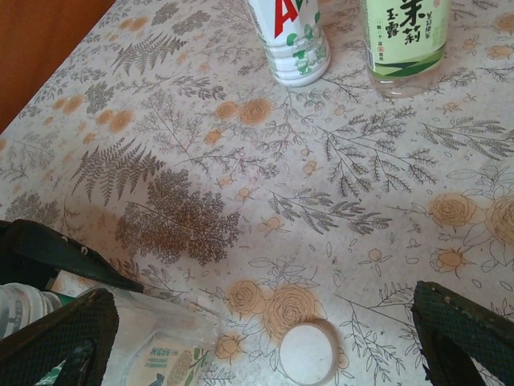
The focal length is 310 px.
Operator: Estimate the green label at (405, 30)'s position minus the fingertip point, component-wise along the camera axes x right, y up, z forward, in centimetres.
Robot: (10.6, 15.3, 13.1)
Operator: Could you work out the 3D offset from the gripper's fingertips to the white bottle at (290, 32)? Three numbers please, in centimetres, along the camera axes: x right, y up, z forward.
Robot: (2.7, 18.2, 19.0)
